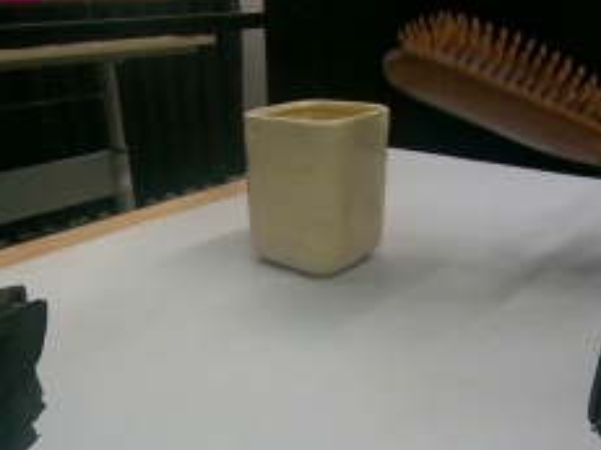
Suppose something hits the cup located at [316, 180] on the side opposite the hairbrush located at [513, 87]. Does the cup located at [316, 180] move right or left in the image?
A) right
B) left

A

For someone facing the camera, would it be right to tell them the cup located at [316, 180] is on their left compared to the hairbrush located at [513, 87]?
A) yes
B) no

B

